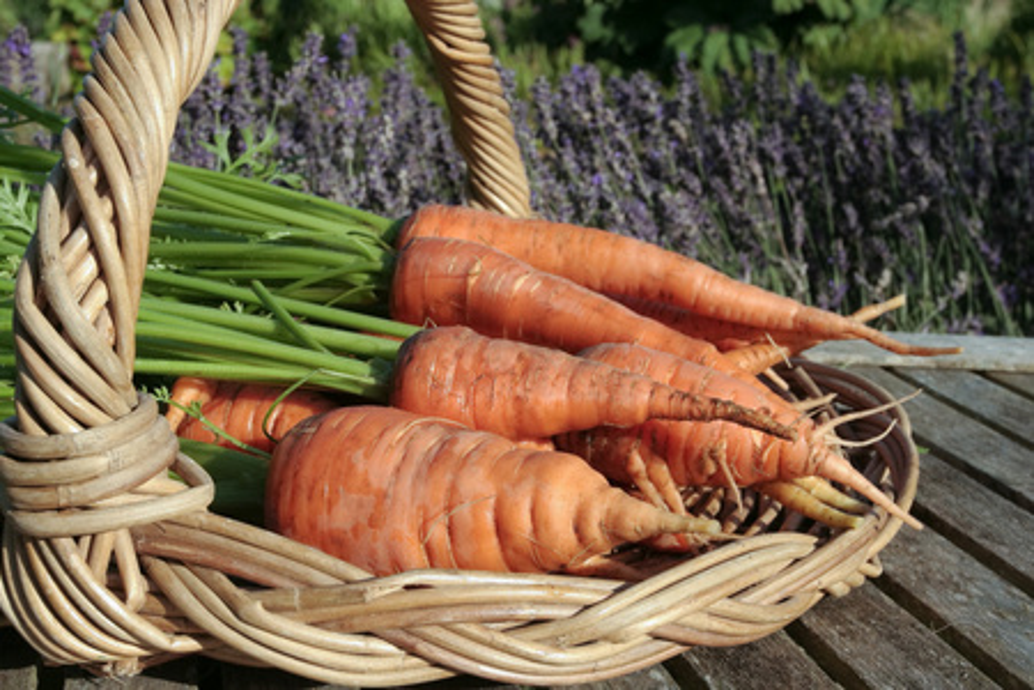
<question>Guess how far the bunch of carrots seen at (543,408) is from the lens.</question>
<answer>503 mm</answer>
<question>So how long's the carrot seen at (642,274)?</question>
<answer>199 mm</answer>
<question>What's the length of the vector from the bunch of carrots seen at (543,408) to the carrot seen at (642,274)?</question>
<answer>94 mm</answer>
